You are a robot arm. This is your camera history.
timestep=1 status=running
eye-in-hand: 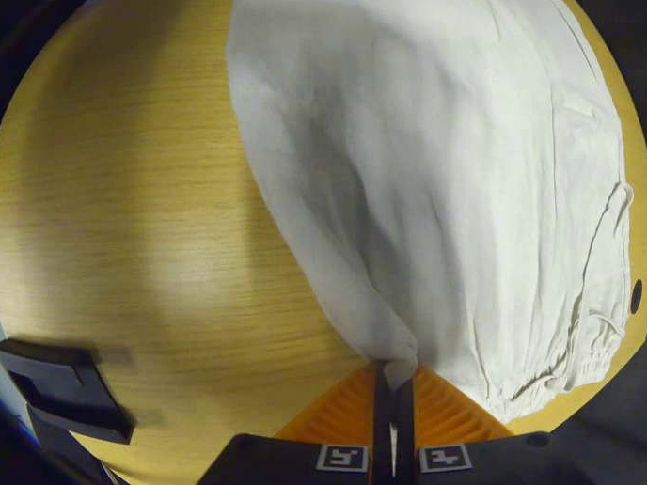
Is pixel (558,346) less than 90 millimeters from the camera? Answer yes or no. no
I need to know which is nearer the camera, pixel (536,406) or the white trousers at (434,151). the white trousers at (434,151)
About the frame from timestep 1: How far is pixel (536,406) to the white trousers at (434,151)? 254 millimeters
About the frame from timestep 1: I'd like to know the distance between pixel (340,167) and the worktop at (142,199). 91 millimeters
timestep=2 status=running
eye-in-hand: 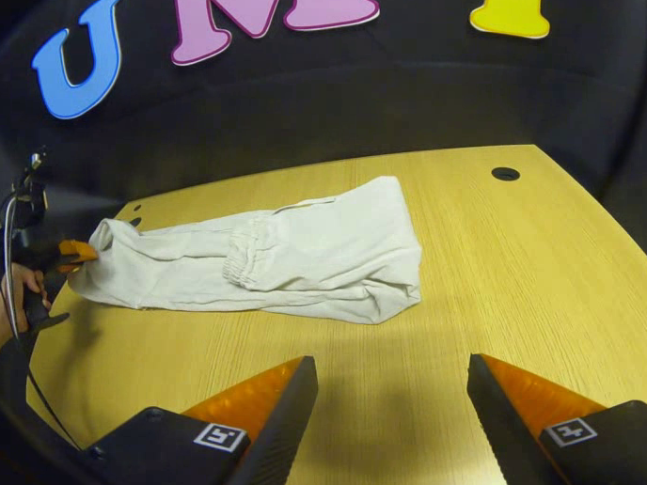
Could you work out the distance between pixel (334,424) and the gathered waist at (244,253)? 265 millimeters
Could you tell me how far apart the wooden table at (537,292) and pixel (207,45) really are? 663 millimeters
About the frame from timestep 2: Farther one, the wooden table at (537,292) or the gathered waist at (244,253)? the gathered waist
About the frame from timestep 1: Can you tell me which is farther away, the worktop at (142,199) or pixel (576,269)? pixel (576,269)
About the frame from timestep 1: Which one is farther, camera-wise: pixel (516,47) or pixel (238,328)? pixel (516,47)
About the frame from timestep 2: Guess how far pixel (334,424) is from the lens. 242 millimeters
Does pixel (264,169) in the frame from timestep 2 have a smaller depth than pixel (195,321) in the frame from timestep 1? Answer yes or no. no
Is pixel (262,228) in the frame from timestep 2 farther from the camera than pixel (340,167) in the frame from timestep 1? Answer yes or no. yes
